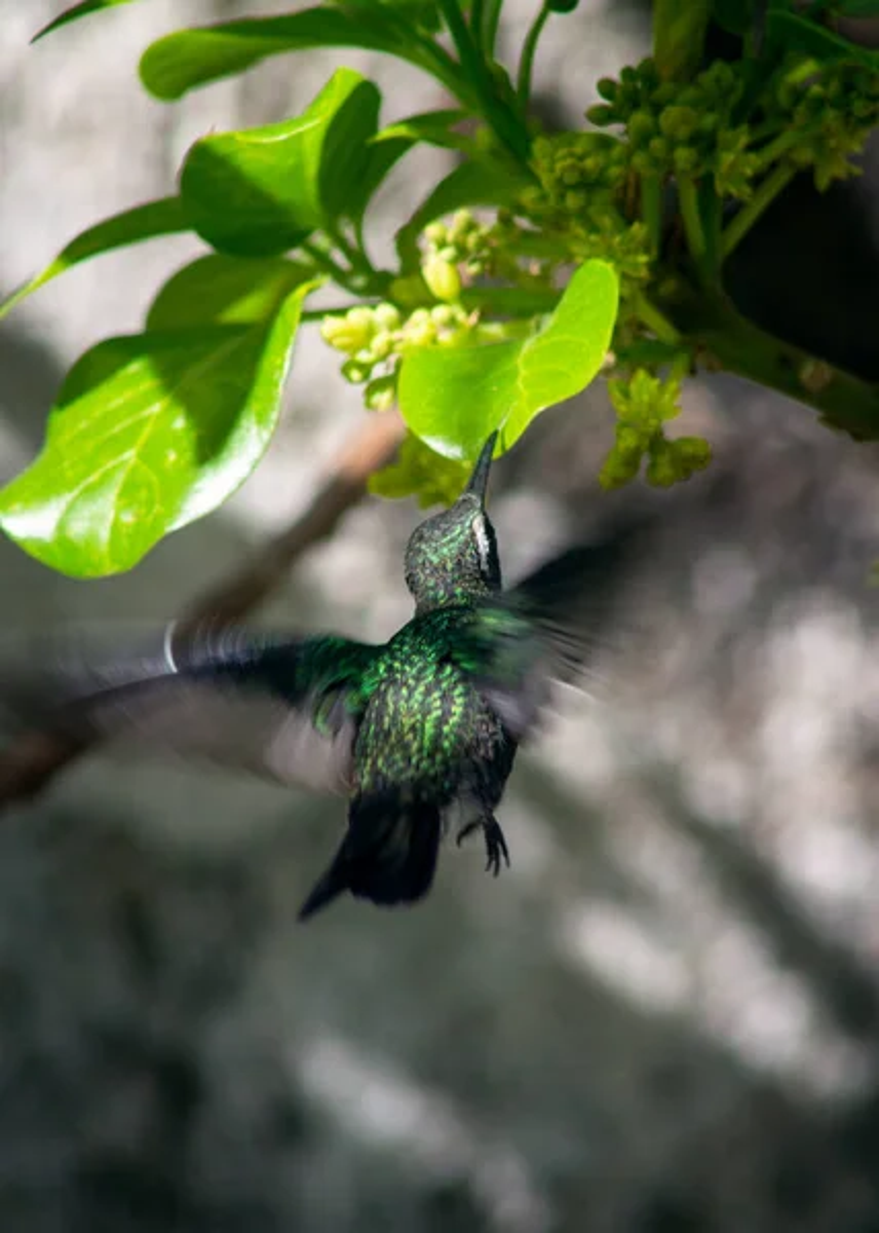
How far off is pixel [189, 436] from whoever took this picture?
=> The depth is 35.3 centimeters.
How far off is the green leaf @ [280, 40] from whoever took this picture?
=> The depth is 35.9 centimeters.
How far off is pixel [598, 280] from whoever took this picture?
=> The depth is 30.6 centimeters.
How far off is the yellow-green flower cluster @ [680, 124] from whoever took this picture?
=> The depth is 32.6 centimeters.
